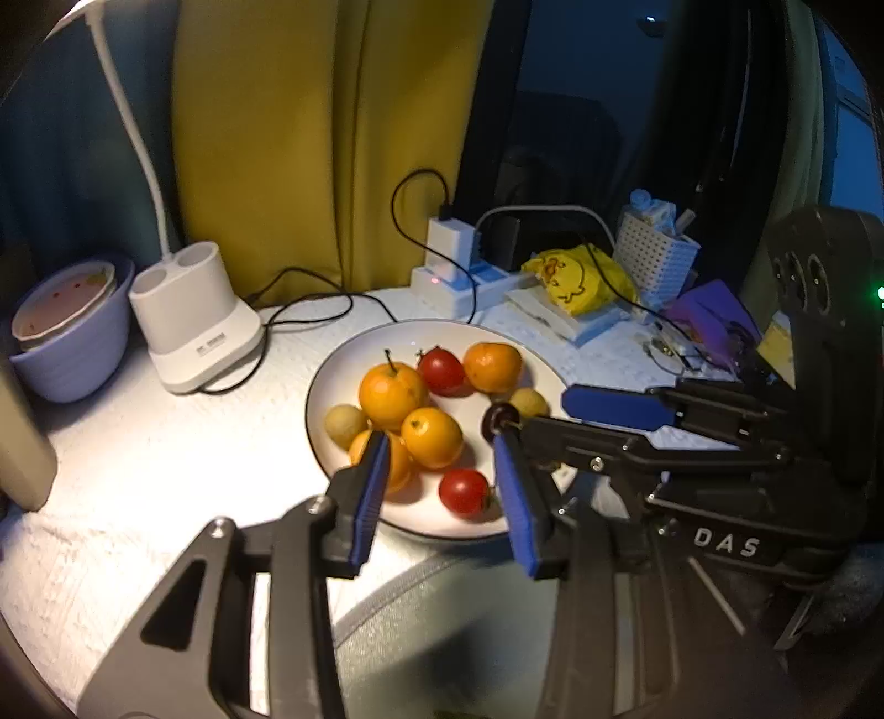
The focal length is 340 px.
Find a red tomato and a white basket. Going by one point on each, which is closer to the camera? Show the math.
Red tomato: pixel (464, 493), depth: about 15.9 cm
White basket: pixel (658, 263), depth: about 36.4 cm
Depths: 15.9 < 36.4
Closer: red tomato
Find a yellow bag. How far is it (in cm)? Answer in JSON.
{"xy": [569, 275], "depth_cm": 32.2}
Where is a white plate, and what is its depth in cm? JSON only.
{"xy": [415, 510], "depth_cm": 16.9}
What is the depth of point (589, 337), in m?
0.33
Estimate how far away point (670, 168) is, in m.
0.58
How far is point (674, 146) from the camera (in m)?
0.55
